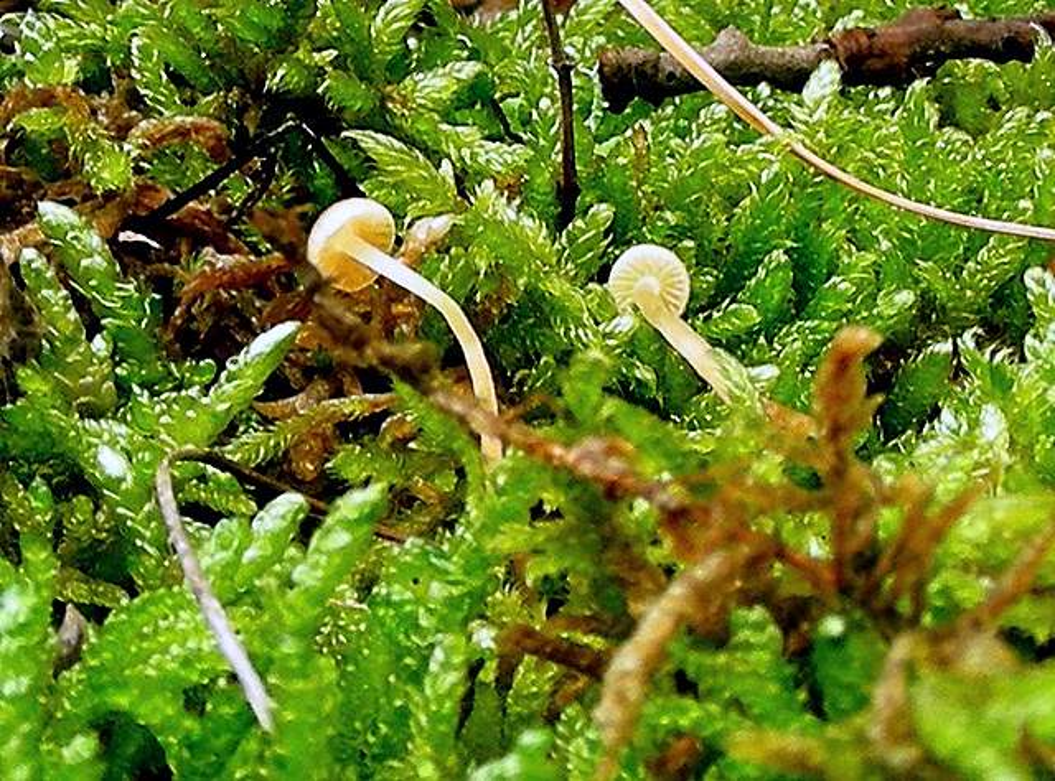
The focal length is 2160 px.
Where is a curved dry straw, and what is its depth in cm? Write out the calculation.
Position in the image: (210, 598)
Endpoints: (160, 463), (269, 730)
Size in the image = sqrt((269 - 160)^2 + (730 - 463)^2) = 288 px
Actual size ≈ 1.6 cm
Distance from the camera = focal length * actual size / size in the image = 2160 * 1.6 / 288 = 12.0 cm
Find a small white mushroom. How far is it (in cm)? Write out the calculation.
Position in the image: (366, 257)
Endpoints: (327, 211), (498, 455)
Size in the image = sqrt((498 - 327)^2 + (455 - 211)^2) = 298 px
Actual size ≈ 2.1 cm
Distance from the camera = focal length * actual size / size in the image = 2160 * 2.1 / 298 = 15.2 cm
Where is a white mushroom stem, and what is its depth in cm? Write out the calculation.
Position in the image: (449, 317)
Endpoints: (356, 236), (500, 457)
Size in the image = sqrt((500 - 356)^2 + (457 - 236)^2) = 264 px
Actual size ≈ 1.8 cm
Distance from the camera = focal length * actual size / size in the image = 2160 * 1.8 / 264 = 14.7 cm
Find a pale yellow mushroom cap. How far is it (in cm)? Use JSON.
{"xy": [340, 231], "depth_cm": 15.0}
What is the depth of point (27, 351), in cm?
15.0
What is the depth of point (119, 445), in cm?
14.5
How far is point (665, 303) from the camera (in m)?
0.15
